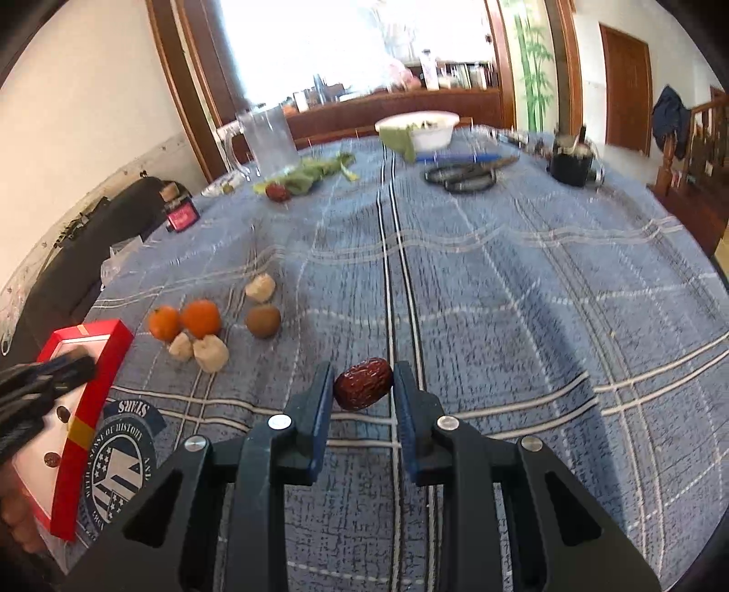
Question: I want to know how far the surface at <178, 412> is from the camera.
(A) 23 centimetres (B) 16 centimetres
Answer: (B)

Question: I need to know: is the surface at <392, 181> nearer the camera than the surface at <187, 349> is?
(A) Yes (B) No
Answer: (B)

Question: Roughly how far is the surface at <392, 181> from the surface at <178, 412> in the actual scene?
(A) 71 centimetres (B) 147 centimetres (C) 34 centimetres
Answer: (C)

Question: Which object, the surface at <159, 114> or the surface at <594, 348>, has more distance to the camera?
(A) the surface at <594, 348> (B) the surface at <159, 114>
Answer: (B)

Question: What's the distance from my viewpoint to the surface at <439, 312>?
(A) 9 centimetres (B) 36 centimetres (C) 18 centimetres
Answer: (C)

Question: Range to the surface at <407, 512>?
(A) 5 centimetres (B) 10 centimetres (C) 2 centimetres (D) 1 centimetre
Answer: (B)

